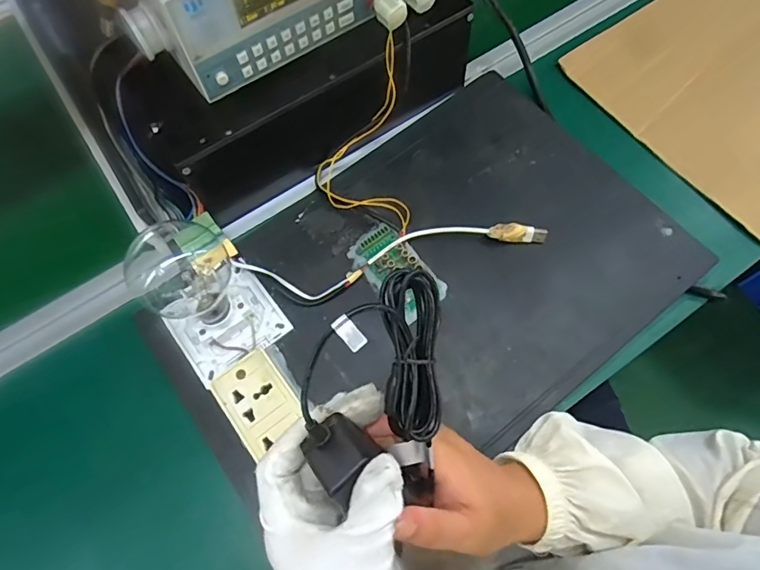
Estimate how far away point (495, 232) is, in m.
0.432
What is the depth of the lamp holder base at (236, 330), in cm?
42.0
